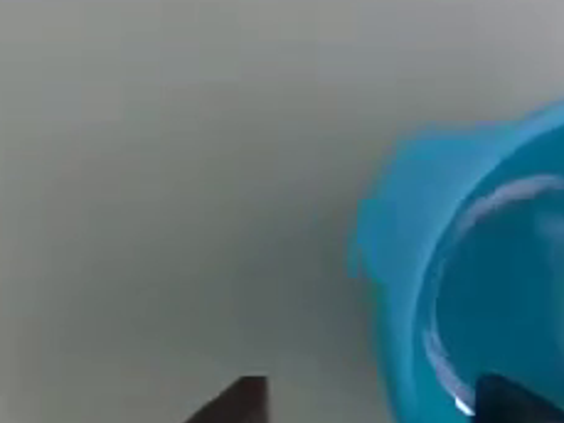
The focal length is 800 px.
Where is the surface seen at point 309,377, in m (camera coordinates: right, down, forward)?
(0.004, 0.027, 0.127)

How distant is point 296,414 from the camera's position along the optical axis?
0.128 m

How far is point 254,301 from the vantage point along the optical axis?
127 millimetres

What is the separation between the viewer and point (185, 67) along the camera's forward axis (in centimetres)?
12.6

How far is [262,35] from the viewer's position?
0.127 metres

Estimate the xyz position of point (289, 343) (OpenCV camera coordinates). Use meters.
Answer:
(0.001, 0.021, 0.127)

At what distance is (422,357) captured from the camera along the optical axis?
11.9cm

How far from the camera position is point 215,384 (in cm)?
12.7

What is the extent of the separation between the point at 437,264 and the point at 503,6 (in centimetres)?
4.3

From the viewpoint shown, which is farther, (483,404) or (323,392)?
(323,392)

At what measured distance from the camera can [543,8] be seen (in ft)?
0.428

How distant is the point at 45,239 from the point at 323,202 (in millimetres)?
43

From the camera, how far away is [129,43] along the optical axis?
0.125 m

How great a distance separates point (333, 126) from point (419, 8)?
0.076 ft

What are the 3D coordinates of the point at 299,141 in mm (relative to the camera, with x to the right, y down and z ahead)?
(3, -11, 128)

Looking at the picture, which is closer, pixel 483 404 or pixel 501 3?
pixel 483 404

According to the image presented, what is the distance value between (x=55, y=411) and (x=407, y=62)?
7.8cm

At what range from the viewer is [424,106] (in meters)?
0.129

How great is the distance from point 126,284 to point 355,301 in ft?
0.119

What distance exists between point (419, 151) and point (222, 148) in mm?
31
